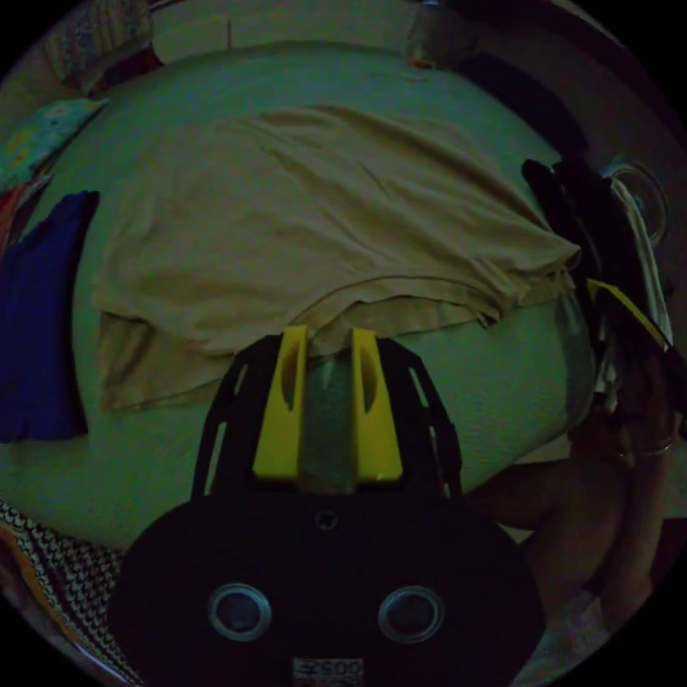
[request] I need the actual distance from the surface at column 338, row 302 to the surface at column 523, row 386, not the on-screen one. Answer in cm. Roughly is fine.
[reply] 28 cm
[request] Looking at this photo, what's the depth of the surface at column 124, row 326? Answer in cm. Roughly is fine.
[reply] 19 cm
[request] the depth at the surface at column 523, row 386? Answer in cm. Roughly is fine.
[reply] 27 cm
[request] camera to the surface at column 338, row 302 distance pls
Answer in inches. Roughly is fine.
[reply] 10 in
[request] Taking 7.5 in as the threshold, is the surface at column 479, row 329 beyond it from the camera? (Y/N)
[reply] Y
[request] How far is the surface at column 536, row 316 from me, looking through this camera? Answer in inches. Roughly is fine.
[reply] 12 in
